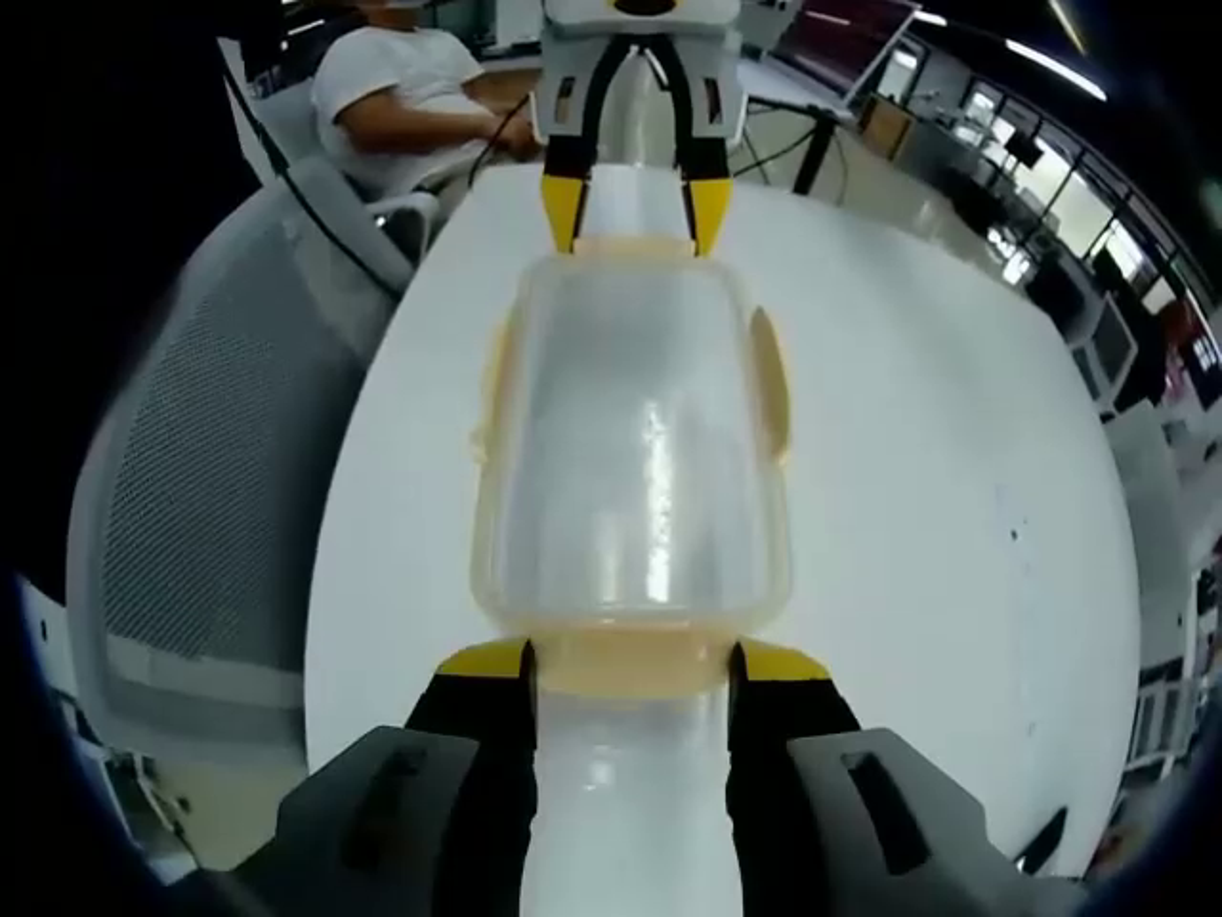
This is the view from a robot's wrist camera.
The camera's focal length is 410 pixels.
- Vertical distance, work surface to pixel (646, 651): 100 mm
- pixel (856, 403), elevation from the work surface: 0 mm
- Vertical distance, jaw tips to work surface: 90 mm
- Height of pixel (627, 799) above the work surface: 0 mm
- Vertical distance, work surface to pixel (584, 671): 98 mm
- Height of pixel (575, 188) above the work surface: 135 mm
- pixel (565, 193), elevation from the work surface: 133 mm
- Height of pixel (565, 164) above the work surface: 146 mm
